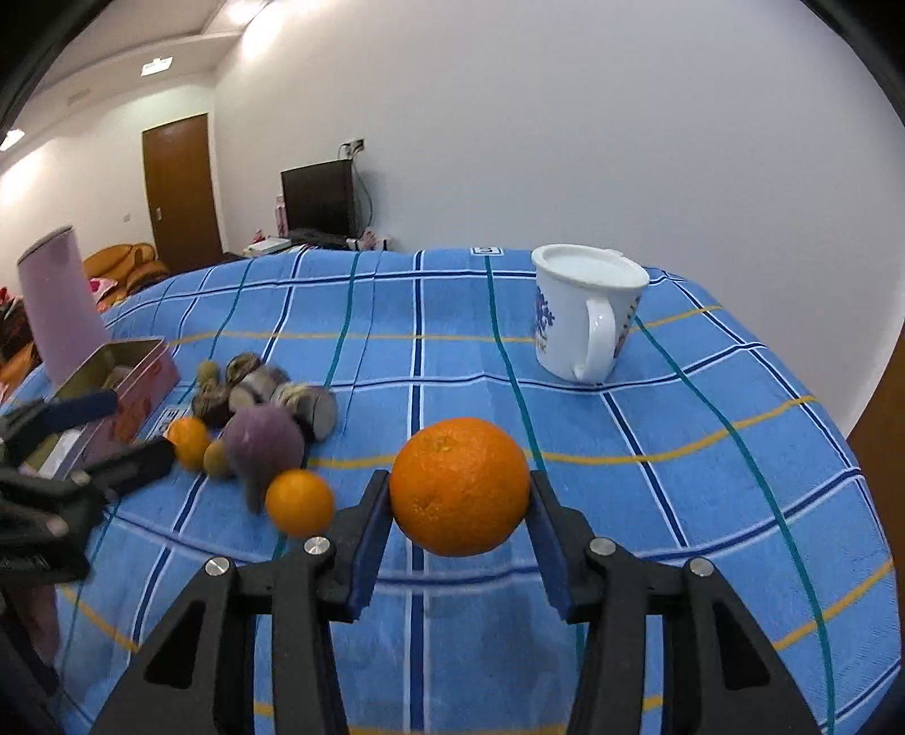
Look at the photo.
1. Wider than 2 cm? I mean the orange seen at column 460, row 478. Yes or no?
yes
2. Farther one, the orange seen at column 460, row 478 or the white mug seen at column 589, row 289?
the white mug
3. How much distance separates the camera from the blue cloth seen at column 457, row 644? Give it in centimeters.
around 12.4 cm
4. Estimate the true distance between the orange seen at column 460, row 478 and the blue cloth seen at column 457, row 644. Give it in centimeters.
around 9.2 cm
